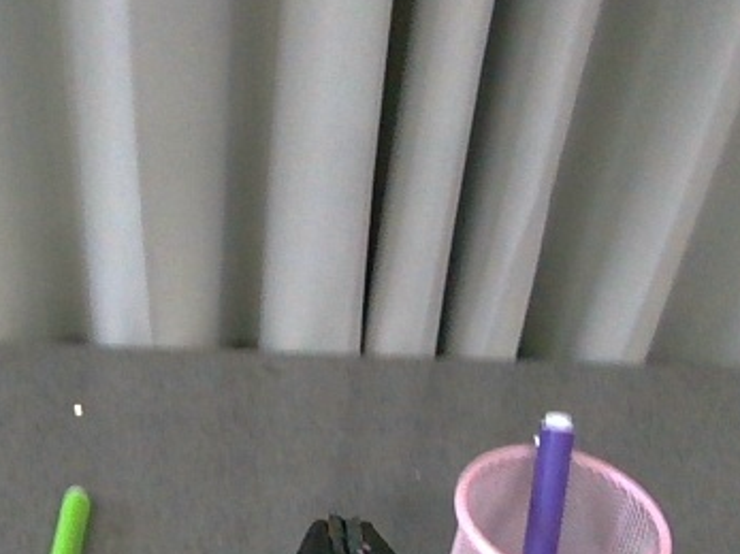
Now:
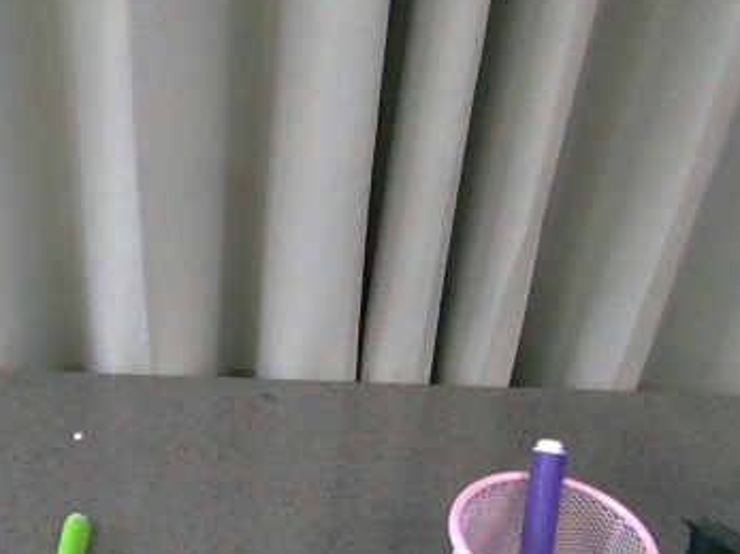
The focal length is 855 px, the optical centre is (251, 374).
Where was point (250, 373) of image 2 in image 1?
[252, 345]
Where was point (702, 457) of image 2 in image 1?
[711, 431]
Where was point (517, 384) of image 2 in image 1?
[524, 356]
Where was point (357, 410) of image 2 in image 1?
[360, 383]
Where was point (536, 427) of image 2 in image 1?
[543, 400]
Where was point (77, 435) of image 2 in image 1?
[77, 408]
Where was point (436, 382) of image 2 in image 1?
[441, 354]
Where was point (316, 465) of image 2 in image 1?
[319, 439]
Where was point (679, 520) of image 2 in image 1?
[687, 495]
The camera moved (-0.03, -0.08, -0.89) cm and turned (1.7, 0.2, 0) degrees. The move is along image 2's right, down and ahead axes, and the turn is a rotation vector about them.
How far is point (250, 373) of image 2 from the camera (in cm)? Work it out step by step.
In image 1: (252, 345)
Lens distortion: small
Without the rotation = (252, 345) rotated by (-1.7, -0.2, 0) degrees = (249, 370)
Parallax in y = 370 − 373 = -3 px, too small to triangulate
Estimated depth ≈ 70.5 cm
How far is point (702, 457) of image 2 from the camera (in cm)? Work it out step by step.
In image 1: (711, 431)
Lens distortion: small
Without the rotation = (711, 431) rotated by (-1.7, -0.2, 0) degrees = (708, 456)
Parallax in x = 708 − 702 = 6 px, too small to triangulate
Estimated depth ≈ 61.0 cm
